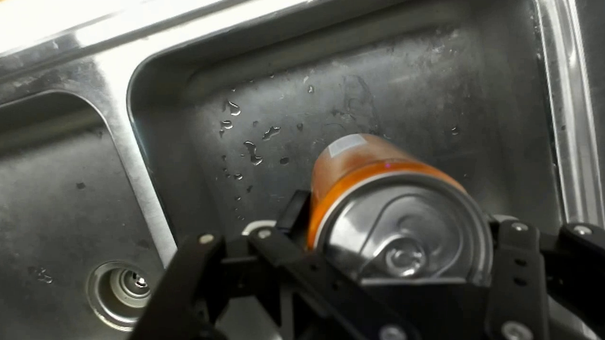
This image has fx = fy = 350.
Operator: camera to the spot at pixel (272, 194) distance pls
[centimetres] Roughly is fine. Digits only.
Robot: 45
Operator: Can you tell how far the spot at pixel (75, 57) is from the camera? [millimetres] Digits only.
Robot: 303
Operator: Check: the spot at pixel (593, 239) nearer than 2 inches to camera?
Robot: No
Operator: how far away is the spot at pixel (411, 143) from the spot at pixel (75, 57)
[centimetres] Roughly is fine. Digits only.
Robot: 35
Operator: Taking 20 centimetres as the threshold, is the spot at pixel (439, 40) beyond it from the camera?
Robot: Yes
